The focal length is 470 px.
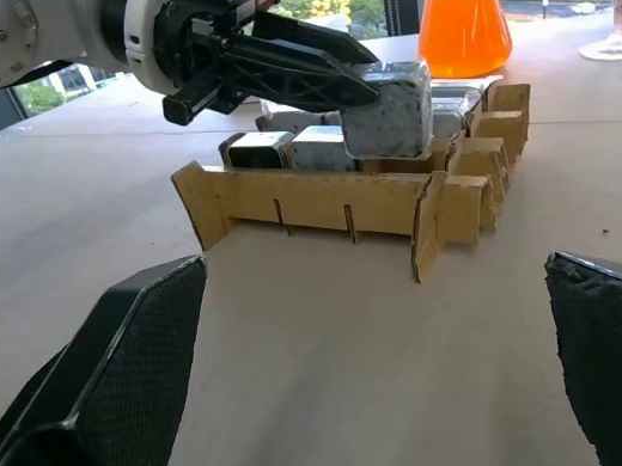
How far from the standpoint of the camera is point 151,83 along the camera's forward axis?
23.9 centimetres

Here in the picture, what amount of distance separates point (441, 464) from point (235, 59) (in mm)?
186

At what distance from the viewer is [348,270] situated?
23.5 cm

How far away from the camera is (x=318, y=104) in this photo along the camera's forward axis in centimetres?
22.5

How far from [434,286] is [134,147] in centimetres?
38.6

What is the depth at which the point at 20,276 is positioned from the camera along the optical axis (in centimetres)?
30.0

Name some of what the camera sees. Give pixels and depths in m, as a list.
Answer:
- cardboard divider tray (312, 198): 0.257 m

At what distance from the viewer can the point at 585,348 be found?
0.267 ft

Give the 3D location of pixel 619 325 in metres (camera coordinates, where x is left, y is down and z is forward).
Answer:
(-0.048, 0.015, 0.071)

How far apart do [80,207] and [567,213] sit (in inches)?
13.61

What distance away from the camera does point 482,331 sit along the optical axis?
179 millimetres

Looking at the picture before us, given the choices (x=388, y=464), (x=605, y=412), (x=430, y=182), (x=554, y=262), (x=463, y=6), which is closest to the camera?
(x=605, y=412)

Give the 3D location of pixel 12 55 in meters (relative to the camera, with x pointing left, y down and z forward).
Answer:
(0.148, -0.088, 0.239)

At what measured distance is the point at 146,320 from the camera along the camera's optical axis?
2.85 inches

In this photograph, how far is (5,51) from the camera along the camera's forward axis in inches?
9.32

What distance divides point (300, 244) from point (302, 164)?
0.151ft

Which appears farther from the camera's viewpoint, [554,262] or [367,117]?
[367,117]

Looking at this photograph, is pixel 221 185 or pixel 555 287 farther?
pixel 221 185
